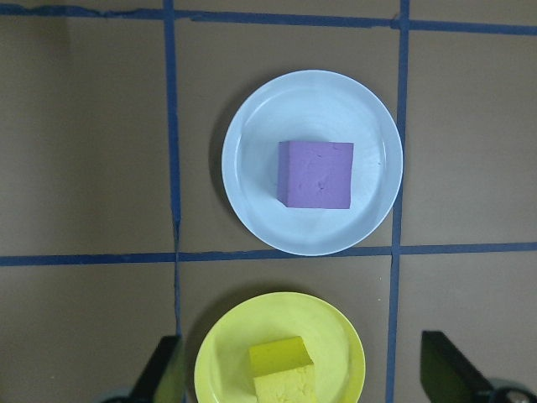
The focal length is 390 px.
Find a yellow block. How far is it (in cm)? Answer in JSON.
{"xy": [280, 369], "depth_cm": 39.4}
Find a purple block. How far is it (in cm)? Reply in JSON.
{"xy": [315, 174], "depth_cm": 35.9}
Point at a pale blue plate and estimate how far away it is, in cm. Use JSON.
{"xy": [252, 159], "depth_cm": 40.8}
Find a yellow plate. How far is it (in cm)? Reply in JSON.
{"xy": [218, 352], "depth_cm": 43.0}
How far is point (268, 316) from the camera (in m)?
0.43
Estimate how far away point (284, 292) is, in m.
0.43
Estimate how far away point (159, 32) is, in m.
0.39
